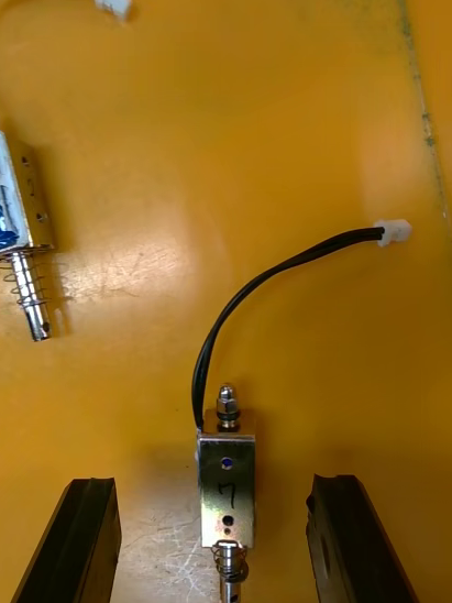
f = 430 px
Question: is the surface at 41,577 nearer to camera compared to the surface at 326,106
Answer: yes

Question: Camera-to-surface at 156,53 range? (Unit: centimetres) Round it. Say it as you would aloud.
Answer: eleven centimetres

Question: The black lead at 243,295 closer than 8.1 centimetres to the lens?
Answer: no

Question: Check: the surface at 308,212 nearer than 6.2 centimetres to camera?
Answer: no

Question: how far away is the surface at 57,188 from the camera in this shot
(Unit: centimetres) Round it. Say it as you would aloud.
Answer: twelve centimetres

